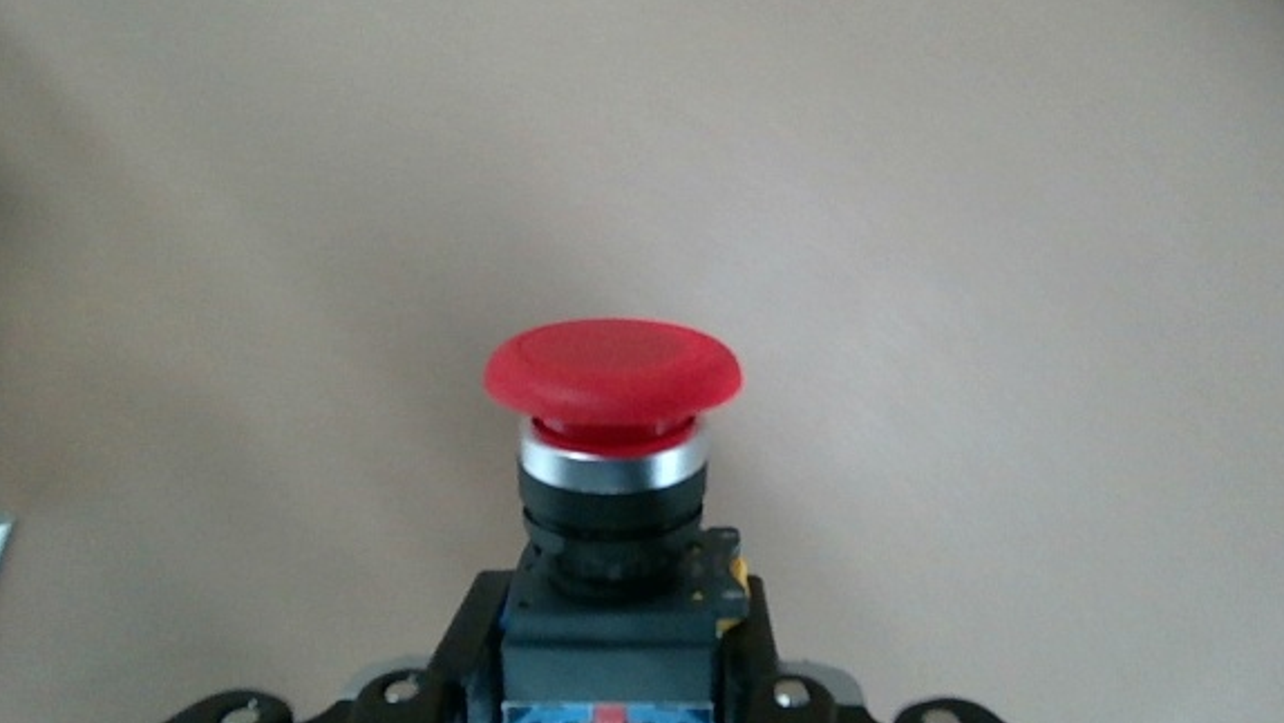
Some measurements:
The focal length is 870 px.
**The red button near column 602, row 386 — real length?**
1.5 in.

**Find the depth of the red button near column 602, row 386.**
4.8 in.

